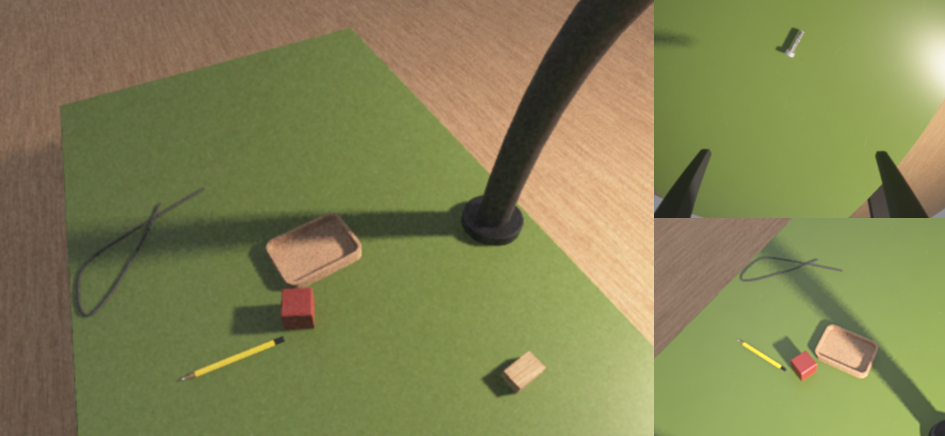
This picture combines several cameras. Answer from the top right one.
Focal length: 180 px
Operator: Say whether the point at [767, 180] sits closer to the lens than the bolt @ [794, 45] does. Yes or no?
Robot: no
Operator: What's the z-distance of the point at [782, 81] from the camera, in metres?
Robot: 0.195 metres
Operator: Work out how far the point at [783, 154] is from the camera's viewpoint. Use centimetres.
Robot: 27.1 centimetres
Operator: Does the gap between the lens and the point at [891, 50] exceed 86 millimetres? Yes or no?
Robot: yes
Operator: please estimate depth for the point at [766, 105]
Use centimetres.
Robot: 21.6 centimetres
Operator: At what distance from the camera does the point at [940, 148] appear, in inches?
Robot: 61.0 inches
